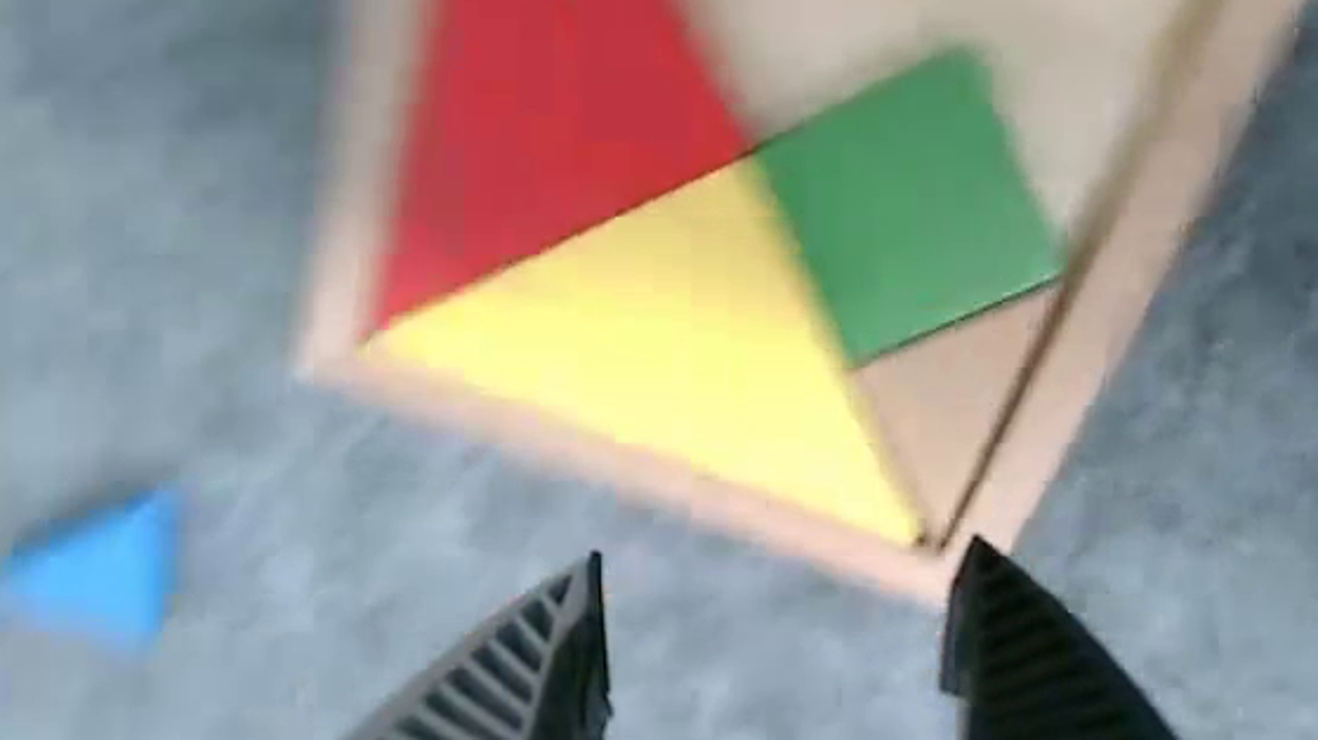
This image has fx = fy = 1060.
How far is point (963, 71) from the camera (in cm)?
14.9
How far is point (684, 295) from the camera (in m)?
0.161
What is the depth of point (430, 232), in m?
0.162
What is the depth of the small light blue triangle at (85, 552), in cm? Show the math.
Actual span ≈ 3.0 cm
Edge pixels: (28, 536), (177, 579)
Apparent span = √((177 - 28)² + (579 - 536)²) = 155 px
Depth = focal length · actual span / apparent span = 1060 · 3.0 / 155 = 20.5 cm
